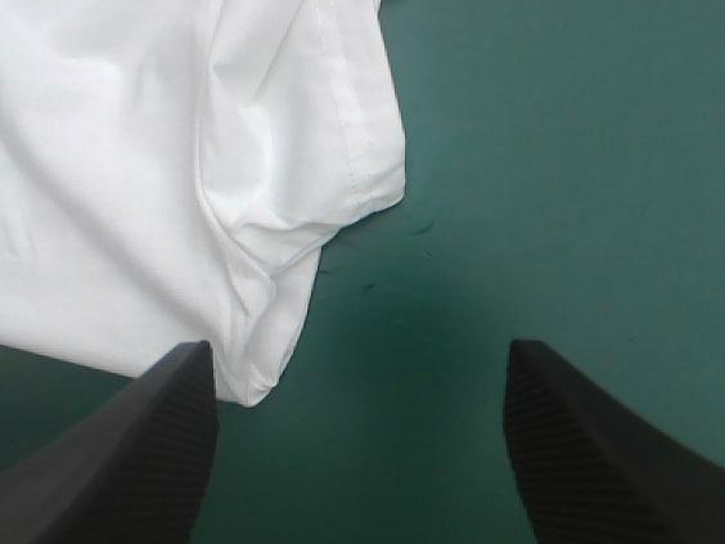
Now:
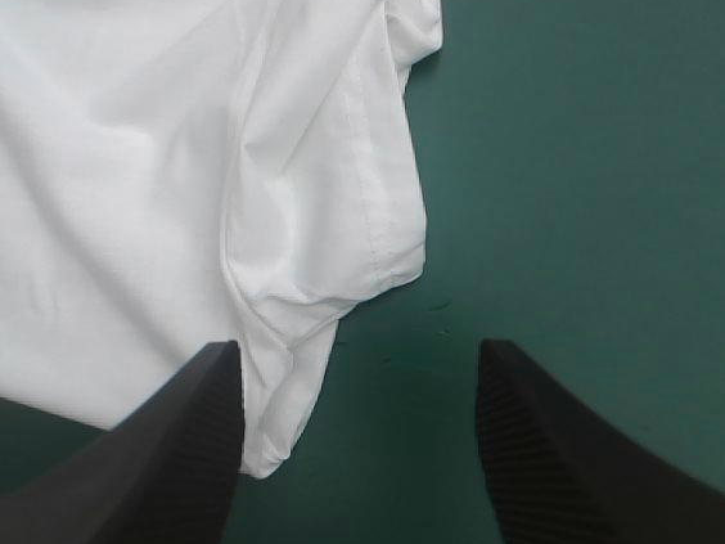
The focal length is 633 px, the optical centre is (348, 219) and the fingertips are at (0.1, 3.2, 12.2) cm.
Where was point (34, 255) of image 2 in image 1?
[6, 195]
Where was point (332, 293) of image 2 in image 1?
[312, 219]
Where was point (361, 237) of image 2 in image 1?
[339, 159]
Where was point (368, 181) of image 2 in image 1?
[344, 101]
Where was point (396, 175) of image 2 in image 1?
[372, 93]
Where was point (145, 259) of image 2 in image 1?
[120, 192]
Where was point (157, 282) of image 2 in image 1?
[133, 215]
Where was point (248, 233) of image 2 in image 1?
[223, 160]
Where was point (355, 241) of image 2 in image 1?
[333, 163]
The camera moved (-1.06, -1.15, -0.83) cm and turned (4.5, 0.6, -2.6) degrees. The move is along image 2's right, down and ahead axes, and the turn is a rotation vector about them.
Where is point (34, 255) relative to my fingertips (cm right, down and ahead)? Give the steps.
Same point in image 1: (6, 195)
Lens distortion: small
Without the rotation = (6, 195) rotated by (-4.5, -0.6, 2.6) degrees = (-2, 229)
Disparity in x = -2 - 34 = -36 px
Pixels from centre = -2 - 348 = -350 px
Depth = (focal length * move right - pixels from centre * move ahead) / disparity = (633 * (-1.06) - (-350) * (-0.83)) / (-36) = (-670.98 - 290.5) / (-36) = -961.48 / (-36) = 26.7 cm
Right of the camera = (x - centre x) * depth / focal length = (34 - 348) * 26.7 / 633 = -13.2 cm
Down from the camera = (y - centre y) * depth / focal length = (255 - 219) * 26.7 / 633 = 1.5 cm
From the fingertips = (right, down, depth) - fingertips = (-13.2, 1.5, 26.7) - (0.1, 3.2, 12.2) = (-13.3, -1.7, 14.5) cm
Between the fingers? no
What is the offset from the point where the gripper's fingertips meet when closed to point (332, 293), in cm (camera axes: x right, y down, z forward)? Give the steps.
Same point in image 1: (312, 219)
Lens distortion: small
Without the rotation = (312, 219) rotated by (-4.5, -0.6, 2.6) degrees = (304, 267)
Disparity in x = 304 - 332 = -28 px
Pixels from centre = 304 - 348 = -44 px
Depth = (focal length * move right - pixels from centre * move ahead) / disparity = (633 * (-1.06) - (-44) * (-0.83)) / (-28) = (-670.98 - 36.52) / (-28) = -707.5 / (-28) = 25.3 cm
Right of the camera = (x - centre x) * depth / focal length = (332 - 348) * 25.3 / 633 = -0.6 cm
Down from the camera = (y - centre y) * depth / focal length = (293 - 219) * 25.3 / 633 = 3.0 cm
From the fingertips = (right, down, depth) - fingertips = (-0.6, 3.0, 25.3) - (0.1, 3.2, 12.2) = (-0.7, -0.2, 13.1) cm
Between the fingers? no
